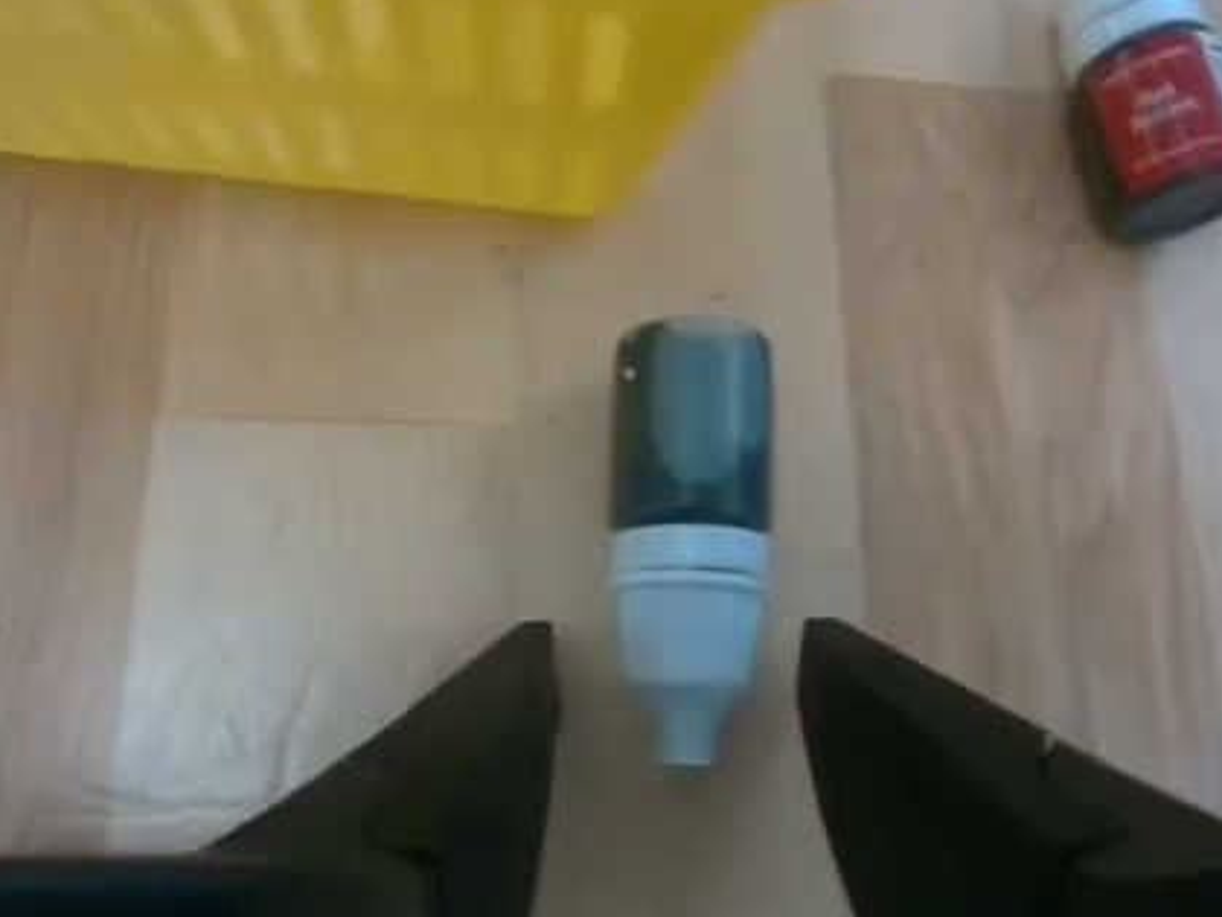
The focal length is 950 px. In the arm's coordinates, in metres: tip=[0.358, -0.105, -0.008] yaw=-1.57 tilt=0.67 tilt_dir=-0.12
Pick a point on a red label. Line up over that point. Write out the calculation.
Red label: pixel (1162, 112)
Going straight down, the gripper lands at: (687, 662)
Offset right in the image: about 0.063 m
Offset up in the image: about 0.071 m
Image right, in the arm's axes = (cos(yaw), sin(yaw)) = (cos(-1.57), sin(-1.57)) = (0.001, -1.000)
Image up, in the arm's axes = (-sin(yaw), cos(yaw)) = (1.000, 0.001)
Move = offset right * image right + offset up * image up = 0.063 * (0.001, -1.000) + 0.071 * (1.000, 0.001) = (0.071, -0.063) m
Target = tip + move = (0.358, -0.105) + (0.071, -0.063) = (0.429, -0.168) m
Length of the move = sqrt(0.071^2 + (-0.063)^2) = 0.095 m
Lined up already (within 0.02 m)? 0.095 >= 0.02, so no
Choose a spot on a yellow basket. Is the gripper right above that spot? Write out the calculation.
Yellow basket: pixel (245, 82)
Going straight down, the gripper lands at: (687, 662)
Offset right in the image: about -0.049 m
Offset up in the image: about 0.054 m
Image right, in the arm's axes = (cos(yaw), sin(yaw)) = (cos(-1.57), sin(-1.57)) = (0.001, -1.000)
Image up, in the arm's axes = (-sin(yaw), cos(yaw)) = (1.000, 0.001)
Move = offset right * image right + offset up * image up = -0.049 * (0.001, -1.000) + 0.054 * (1.000, 0.001) = (0.054, 0.049) m
Target = tip + move = (0.358, -0.105) + (0.054, 0.049) = (0.412, -0.056) m
Length of the move = sqrt(0.054^2 + 0.049^2) = 0.073 m
Lined up (within 0.02 m)? 0.073 >= 0.02, so no
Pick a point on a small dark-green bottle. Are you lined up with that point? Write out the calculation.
Small dark-green bottle: pixel (693, 461)
Going straight down, the gripper lands at: (687, 662)
Offset right in the image: about -0.001 m
Offset up in the image: about 0.020 m
Image right, in the arm's axes = (cos(yaw), sin(yaw)) = (cos(-1.57), sin(-1.57)) = (0.001, -1.000)
Image up, in the arm's axes = (-sin(yaw), cos(yaw)) = (1.000, 0.001)
Move = offset right * image right + offset up * image up = -0.001 * (0.001, -1.000) + 0.020 * (1.000, 0.001) = (0.020, 0.001) m
Target = tip + move = (0.358, -0.105) + (0.020, 0.001) = (0.378, -0.104) m
Length of the move = sqrt(0.020^2 + 0.001^2) = 0.02002 m
Lined up (within 0.02 m)? 0.02002 >= 0.02, so no
